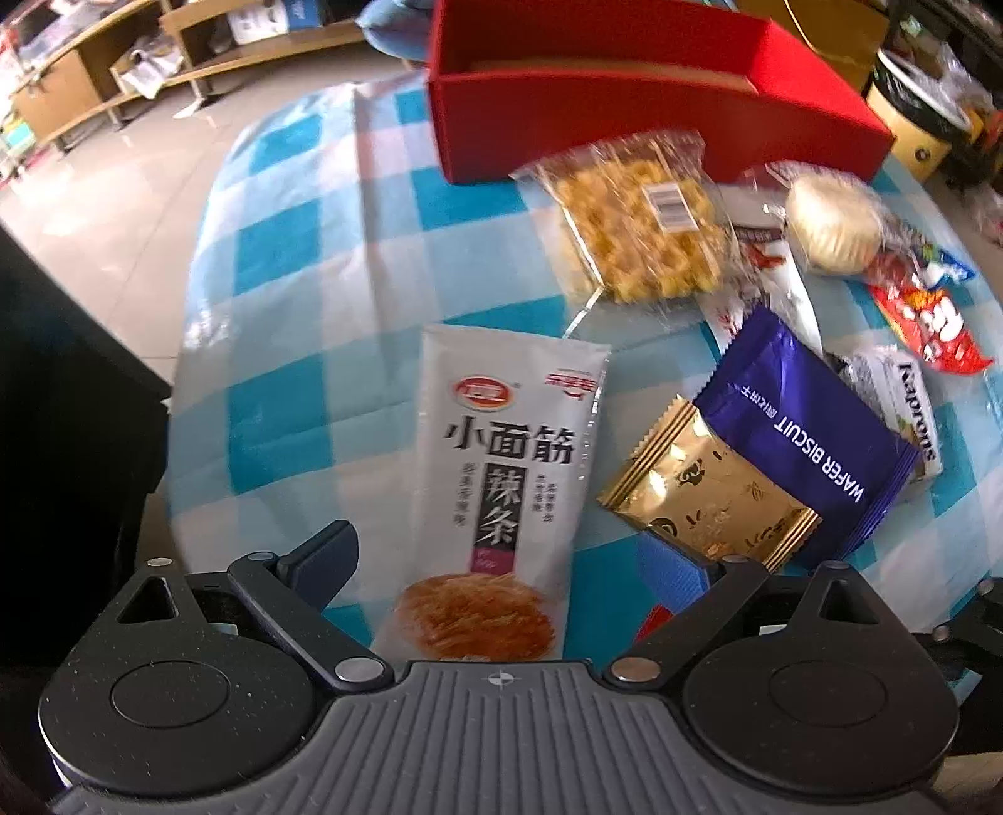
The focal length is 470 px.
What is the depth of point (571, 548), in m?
0.150
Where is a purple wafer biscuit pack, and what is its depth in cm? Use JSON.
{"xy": [809, 427], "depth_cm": 15.6}
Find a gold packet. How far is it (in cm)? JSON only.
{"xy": [709, 496], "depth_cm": 16.0}
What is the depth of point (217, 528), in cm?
17.4
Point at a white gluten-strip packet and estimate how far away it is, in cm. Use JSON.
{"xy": [502, 477], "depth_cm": 15.5}
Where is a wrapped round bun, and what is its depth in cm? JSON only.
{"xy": [834, 226], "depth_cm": 17.1}
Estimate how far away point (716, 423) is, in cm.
16.8
